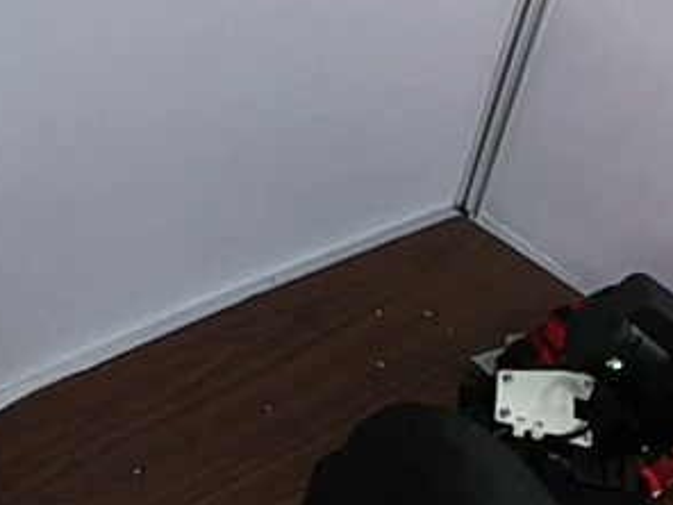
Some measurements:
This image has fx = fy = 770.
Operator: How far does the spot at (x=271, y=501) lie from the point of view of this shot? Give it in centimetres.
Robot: Approximately 62.1 cm
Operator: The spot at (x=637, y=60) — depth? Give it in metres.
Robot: Approximately 0.882 m
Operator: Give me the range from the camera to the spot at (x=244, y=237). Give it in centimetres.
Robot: Approximately 84.2 cm
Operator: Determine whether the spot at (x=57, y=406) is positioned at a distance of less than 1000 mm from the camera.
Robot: Yes
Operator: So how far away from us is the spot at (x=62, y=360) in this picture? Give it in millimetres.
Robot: Approximately 726 mm
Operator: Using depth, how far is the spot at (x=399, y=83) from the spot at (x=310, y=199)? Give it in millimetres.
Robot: Approximately 171 mm
